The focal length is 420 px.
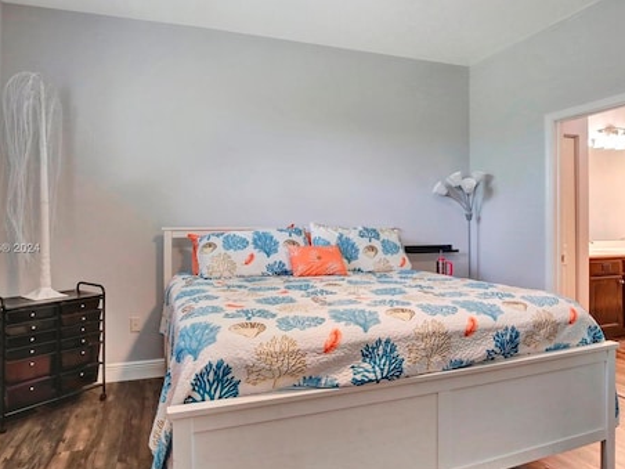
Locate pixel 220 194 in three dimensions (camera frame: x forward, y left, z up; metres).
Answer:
(3.33, 0.73, 0.32)

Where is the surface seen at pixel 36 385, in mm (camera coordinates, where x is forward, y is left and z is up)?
(2398, 1618, -884)

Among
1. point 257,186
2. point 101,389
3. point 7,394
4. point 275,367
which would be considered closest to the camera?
point 275,367

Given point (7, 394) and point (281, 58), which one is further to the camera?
point (281, 58)

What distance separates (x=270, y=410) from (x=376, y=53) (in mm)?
3426

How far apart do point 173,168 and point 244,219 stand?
66 cm

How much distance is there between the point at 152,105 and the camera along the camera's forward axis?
10.4ft

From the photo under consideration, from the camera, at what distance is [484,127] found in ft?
13.2

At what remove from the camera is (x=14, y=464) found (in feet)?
6.25

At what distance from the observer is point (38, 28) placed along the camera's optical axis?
9.64 feet

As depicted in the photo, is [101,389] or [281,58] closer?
[101,389]

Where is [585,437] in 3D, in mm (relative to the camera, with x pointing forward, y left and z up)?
(1790, -1172, -875)

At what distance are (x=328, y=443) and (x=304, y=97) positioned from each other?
290 centimetres

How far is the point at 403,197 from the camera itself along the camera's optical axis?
3932mm

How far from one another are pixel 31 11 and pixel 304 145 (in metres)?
2.15

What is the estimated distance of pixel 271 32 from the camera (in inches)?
134

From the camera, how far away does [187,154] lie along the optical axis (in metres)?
3.25

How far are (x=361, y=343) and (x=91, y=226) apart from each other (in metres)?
2.42

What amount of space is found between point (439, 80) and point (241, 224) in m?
2.37

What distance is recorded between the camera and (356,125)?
376 cm

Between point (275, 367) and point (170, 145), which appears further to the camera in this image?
point (170, 145)

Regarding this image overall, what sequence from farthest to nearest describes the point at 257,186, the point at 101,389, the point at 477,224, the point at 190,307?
the point at 477,224
the point at 257,186
the point at 101,389
the point at 190,307

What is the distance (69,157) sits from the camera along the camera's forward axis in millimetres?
2977
